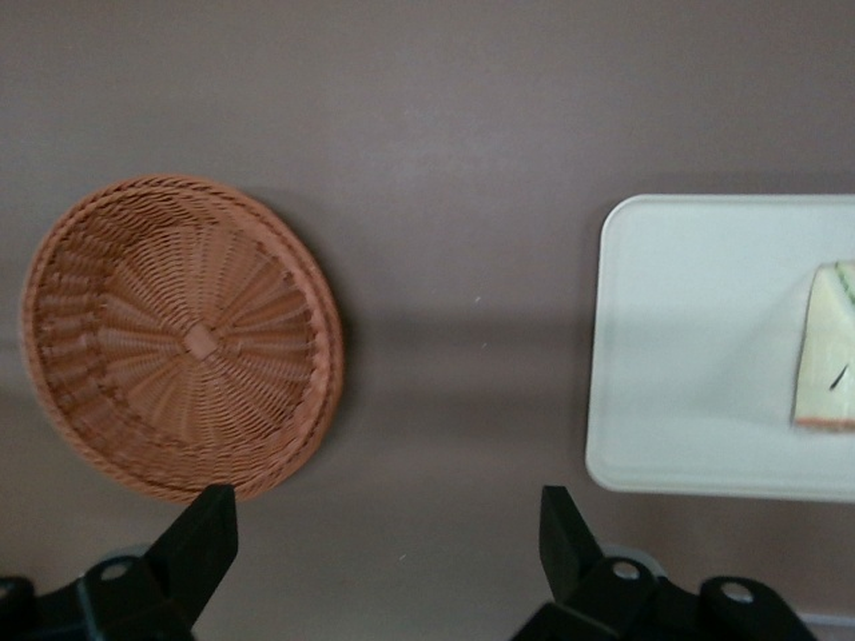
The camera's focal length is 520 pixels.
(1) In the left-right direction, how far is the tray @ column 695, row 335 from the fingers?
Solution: Right 9.7 in
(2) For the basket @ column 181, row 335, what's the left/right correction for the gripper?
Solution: Left 8.8 in
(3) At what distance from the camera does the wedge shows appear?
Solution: Approx. 16.9 in
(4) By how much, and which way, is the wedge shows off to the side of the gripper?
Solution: Right 13.6 in
